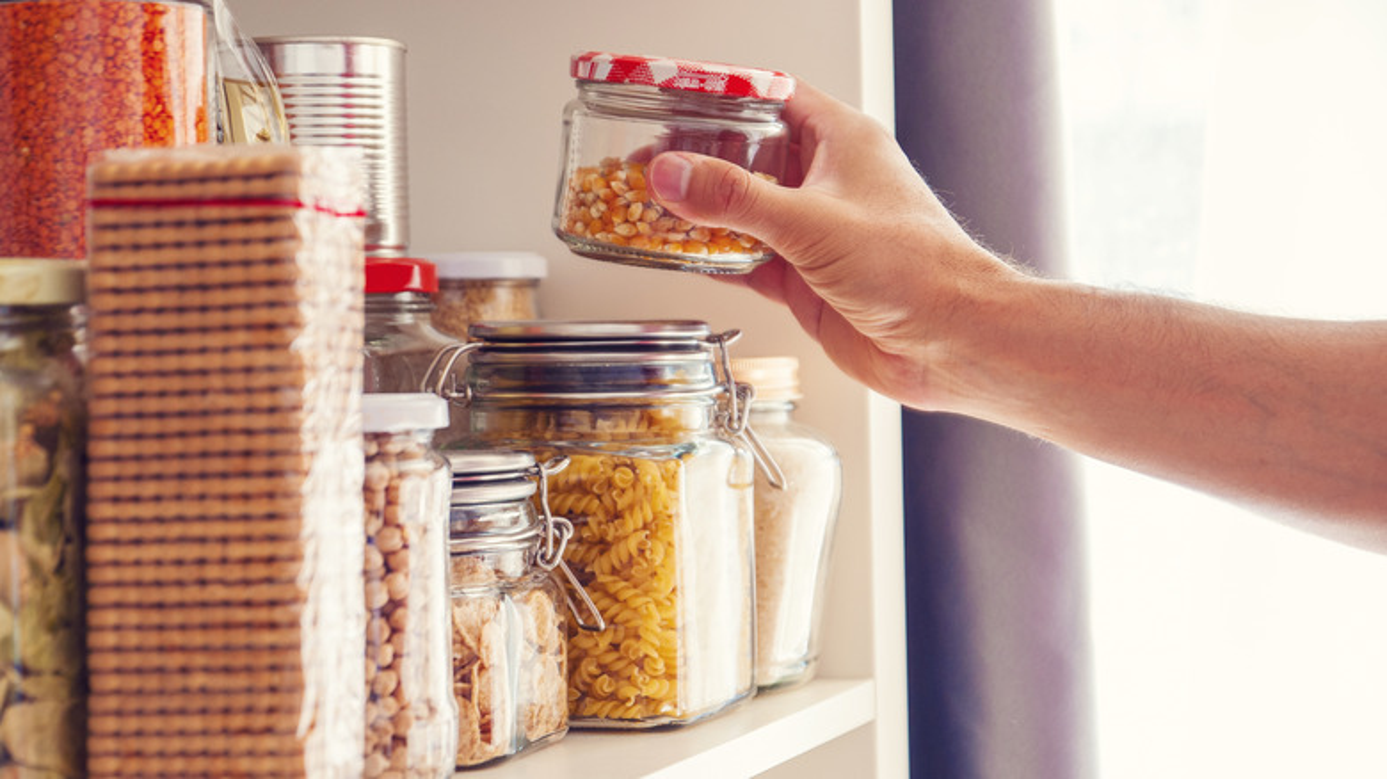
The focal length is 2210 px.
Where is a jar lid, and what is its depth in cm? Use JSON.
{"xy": [594, 360], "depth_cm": 90.5}
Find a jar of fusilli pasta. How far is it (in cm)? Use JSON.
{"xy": [637, 504], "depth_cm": 87.9}
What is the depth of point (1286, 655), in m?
1.190
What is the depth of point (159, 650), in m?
0.674
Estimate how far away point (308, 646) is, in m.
0.673
